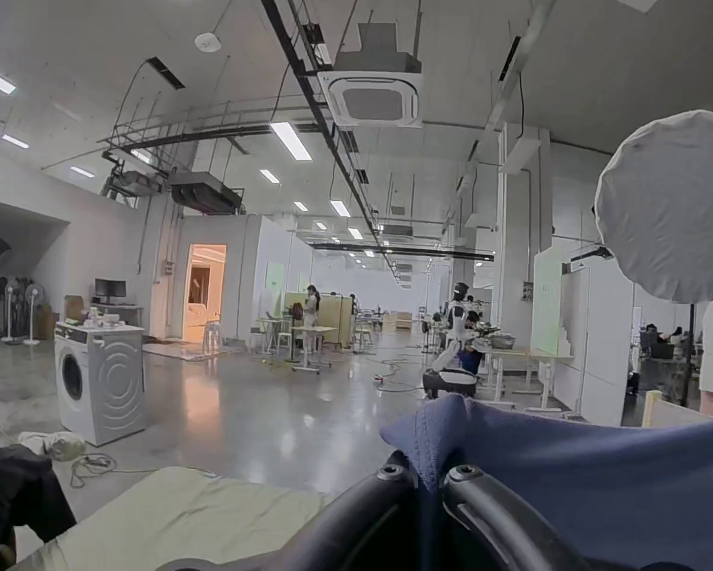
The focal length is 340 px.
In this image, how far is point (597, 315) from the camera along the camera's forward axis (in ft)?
9.30

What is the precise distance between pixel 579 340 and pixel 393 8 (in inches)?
199.06

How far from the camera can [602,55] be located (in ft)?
10.85

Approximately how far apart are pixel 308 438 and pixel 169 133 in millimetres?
7355

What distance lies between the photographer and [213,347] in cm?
658.4

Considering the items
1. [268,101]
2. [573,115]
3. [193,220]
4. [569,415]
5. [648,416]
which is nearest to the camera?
[648,416]

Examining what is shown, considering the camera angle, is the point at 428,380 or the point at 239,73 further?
the point at 239,73

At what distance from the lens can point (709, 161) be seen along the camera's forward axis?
2.076 ft

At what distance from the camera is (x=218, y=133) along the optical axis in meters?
4.88

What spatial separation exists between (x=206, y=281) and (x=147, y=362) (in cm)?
284.0

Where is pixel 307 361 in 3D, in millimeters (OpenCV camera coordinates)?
(-923, 1376, 6096)

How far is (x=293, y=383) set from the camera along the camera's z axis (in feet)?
15.68

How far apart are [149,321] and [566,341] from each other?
25.246 feet

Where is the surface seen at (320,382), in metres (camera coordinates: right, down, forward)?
(-0.569, 1.425, 4.873)

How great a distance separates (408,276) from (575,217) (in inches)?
155.58

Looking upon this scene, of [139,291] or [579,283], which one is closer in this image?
[579,283]

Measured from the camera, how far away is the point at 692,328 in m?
1.06

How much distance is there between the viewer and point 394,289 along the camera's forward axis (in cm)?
771.4

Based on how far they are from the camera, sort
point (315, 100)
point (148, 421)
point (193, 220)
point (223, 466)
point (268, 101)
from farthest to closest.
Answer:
point (193, 220) > point (268, 101) > point (315, 100) > point (148, 421) > point (223, 466)

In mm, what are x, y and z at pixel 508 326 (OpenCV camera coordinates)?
(2671, 723, 5486)

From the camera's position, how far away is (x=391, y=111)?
3.32m

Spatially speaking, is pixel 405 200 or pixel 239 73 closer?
pixel 239 73

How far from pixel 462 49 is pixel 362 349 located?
238.83 inches
